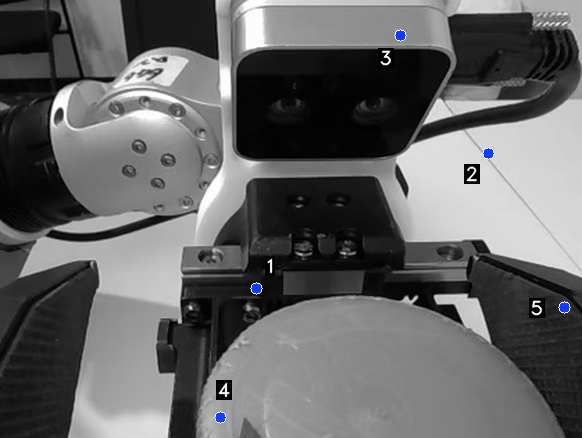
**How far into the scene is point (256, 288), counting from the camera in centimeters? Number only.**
13.1

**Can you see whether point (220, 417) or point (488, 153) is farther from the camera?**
point (488, 153)

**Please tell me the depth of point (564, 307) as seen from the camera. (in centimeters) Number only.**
7.9

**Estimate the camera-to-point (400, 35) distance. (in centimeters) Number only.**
10.3

